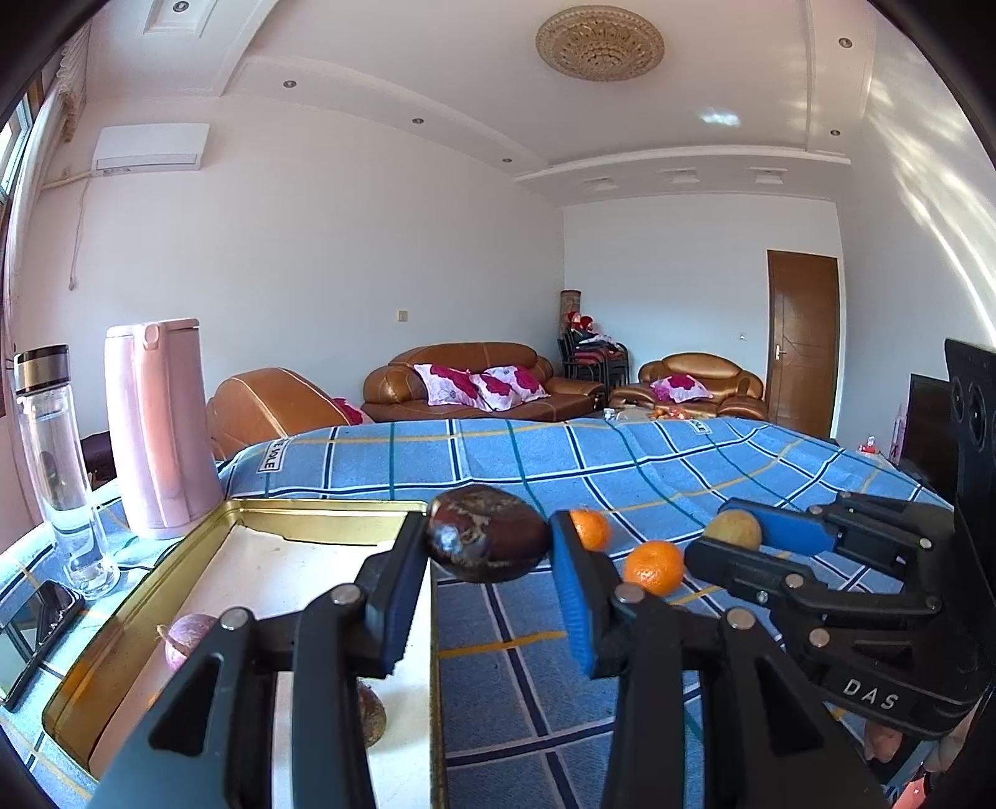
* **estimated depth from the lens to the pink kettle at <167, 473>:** 25 cm
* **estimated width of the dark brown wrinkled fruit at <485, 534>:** 4 cm
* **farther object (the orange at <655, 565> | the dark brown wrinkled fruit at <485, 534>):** the orange
